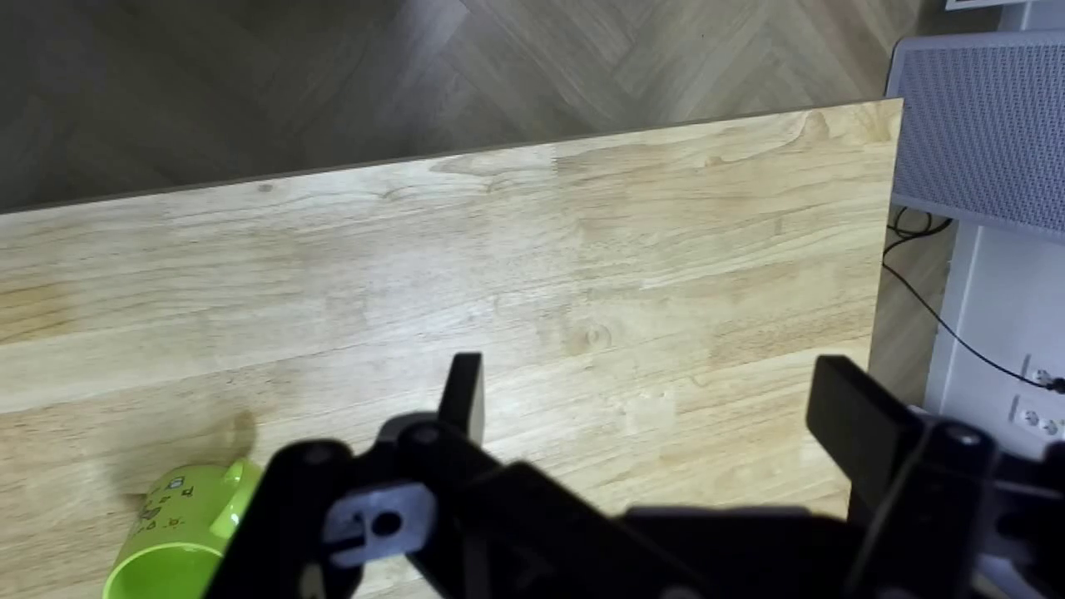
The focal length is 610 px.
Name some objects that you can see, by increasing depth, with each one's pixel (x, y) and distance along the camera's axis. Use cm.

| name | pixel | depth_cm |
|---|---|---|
| green mug | [180, 536] | 41.2 |
| white power outlet | [1040, 370] | 144.5 |

